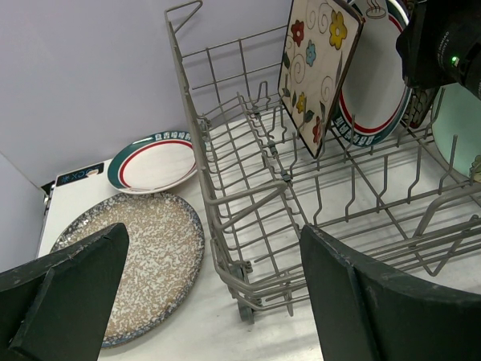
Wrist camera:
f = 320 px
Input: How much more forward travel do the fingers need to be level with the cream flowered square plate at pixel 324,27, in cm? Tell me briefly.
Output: 37.2 centimetres from the fingertips.
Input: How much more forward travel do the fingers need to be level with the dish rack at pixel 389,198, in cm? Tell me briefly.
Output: 21.8 centimetres from the fingertips.
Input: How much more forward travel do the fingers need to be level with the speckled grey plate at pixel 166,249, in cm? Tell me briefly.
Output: 16.9 centimetres from the fingertips.
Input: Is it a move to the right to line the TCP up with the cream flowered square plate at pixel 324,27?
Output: Yes
